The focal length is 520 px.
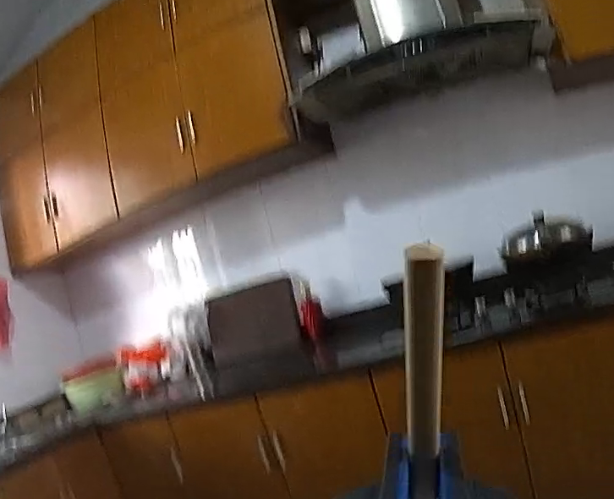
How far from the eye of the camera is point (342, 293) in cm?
206.2

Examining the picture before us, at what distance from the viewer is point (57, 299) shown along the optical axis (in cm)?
255.3

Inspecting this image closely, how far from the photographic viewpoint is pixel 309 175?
6.921 ft

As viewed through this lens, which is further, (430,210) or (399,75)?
(430,210)

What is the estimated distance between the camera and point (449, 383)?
1365mm

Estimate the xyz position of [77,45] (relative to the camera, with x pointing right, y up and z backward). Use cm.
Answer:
(-109.1, 94.7, -210.5)

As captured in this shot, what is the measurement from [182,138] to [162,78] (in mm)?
279

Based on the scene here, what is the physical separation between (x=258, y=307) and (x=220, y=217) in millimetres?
436

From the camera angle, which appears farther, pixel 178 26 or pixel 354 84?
pixel 178 26

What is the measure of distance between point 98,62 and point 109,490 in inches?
68.38

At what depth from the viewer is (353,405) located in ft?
4.788

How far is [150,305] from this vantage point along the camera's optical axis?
2.417 metres

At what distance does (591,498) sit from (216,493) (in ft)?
4.071

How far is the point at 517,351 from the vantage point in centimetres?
129.4

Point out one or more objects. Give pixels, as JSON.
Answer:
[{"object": "chopstick", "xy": [423, 353]}]

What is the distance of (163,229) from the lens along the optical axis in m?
2.379

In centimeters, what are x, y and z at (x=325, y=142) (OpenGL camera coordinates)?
(6.0, 40.8, -196.6)

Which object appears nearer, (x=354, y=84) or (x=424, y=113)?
(x=354, y=84)
